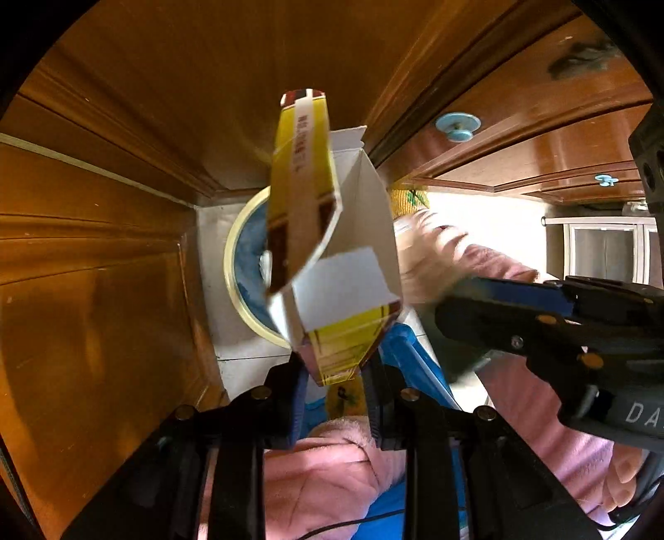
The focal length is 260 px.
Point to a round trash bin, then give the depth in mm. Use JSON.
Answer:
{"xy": [236, 266], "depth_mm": 348}

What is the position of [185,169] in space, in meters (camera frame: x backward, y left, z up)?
(-0.255, 0.177, 0.137)

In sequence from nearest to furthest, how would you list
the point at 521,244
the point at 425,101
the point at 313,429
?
the point at 425,101 → the point at 313,429 → the point at 521,244

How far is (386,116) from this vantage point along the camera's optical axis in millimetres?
175

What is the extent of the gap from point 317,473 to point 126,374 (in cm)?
23.7

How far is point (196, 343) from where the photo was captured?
1.414 ft

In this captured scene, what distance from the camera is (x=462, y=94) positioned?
0.388ft

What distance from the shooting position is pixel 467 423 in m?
0.06

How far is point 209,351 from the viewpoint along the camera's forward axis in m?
0.51

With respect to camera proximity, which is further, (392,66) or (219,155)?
(219,155)

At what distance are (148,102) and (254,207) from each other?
0.729 ft

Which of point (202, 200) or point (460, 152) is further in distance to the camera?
point (202, 200)

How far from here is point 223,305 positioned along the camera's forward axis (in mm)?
549

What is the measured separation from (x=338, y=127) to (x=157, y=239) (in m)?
0.30

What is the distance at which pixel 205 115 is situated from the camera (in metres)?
0.15

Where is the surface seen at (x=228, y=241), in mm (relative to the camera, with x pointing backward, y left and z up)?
(-319, 134, 54)

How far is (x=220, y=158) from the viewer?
0.24 meters

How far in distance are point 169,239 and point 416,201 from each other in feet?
1.64
